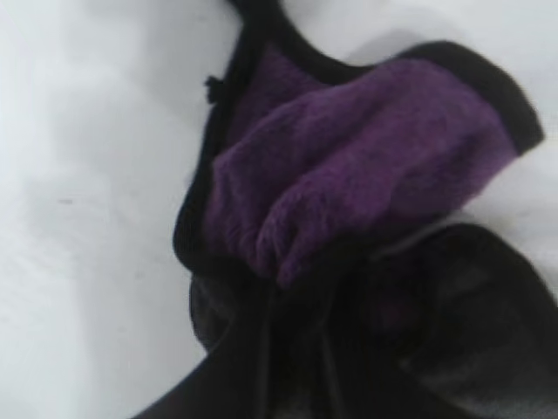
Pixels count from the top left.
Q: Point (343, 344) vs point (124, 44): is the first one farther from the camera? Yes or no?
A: no
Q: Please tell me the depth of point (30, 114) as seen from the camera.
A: about 17.3 centimetres
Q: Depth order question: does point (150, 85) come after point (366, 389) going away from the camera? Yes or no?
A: yes
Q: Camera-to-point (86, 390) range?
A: about 17.3 centimetres
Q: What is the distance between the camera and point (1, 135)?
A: about 17.6 centimetres
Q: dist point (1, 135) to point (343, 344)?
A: about 16.0 centimetres
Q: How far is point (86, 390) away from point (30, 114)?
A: about 10.8 centimetres
